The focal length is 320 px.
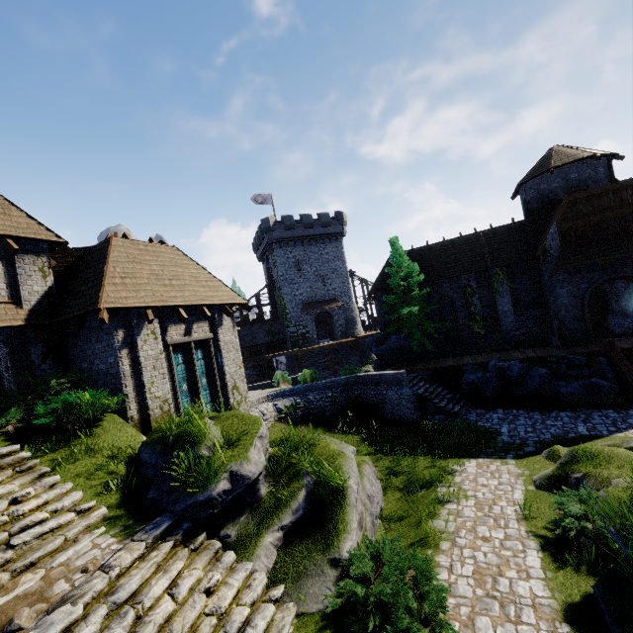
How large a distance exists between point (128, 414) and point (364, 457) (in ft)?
26.0

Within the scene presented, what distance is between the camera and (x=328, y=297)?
4250 cm

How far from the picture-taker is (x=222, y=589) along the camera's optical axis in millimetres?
5812

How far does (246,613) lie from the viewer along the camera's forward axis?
5496mm

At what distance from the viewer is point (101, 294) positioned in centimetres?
1010

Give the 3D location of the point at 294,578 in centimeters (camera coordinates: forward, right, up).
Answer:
(626, -44, -517)

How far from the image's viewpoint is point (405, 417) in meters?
17.4

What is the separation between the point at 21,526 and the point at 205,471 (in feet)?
11.0

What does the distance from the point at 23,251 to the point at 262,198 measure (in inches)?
1331

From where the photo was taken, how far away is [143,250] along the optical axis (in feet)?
43.8

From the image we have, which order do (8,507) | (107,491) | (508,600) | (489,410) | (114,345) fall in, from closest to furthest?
(508,600)
(8,507)
(107,491)
(114,345)
(489,410)

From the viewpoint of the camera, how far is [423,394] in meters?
17.7

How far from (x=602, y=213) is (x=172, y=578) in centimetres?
2556

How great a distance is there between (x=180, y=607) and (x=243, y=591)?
3.66 feet

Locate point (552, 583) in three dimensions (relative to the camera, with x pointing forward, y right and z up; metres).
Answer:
(6.12, 4.56, -5.15)

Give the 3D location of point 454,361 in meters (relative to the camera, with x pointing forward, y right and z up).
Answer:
(21.16, 9.22, -3.01)

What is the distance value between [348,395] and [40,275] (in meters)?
15.7

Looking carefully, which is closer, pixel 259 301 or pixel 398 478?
pixel 398 478

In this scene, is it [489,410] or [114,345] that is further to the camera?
[489,410]

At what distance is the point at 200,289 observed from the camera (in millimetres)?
14039

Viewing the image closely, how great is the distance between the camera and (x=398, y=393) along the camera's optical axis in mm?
17953

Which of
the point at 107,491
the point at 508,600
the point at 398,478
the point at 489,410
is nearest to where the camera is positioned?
the point at 508,600

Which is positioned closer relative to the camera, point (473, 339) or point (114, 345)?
point (114, 345)
